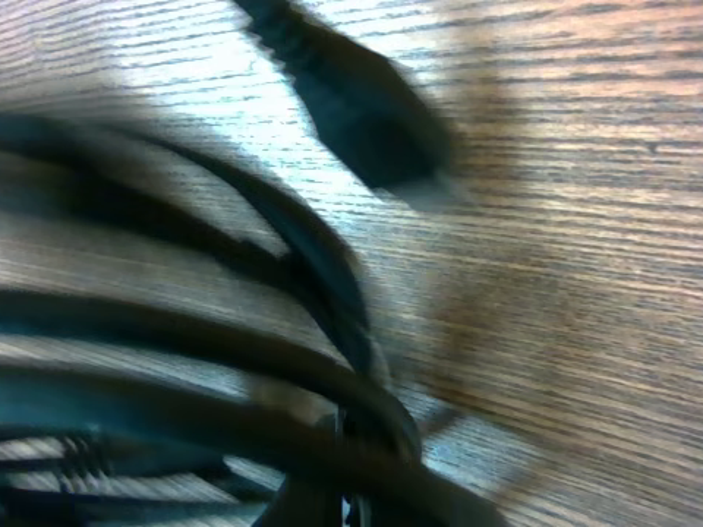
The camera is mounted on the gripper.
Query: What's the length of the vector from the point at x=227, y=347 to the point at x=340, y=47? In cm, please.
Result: Approx. 8.3 cm
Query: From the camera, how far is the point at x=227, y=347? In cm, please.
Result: Approx. 13.2 cm
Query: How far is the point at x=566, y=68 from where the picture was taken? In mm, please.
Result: Approx. 86 mm
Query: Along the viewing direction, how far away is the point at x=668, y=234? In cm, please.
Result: Approx. 8.1 cm
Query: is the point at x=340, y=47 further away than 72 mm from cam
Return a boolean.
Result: True
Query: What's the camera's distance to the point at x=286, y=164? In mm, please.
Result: Approx. 120 mm
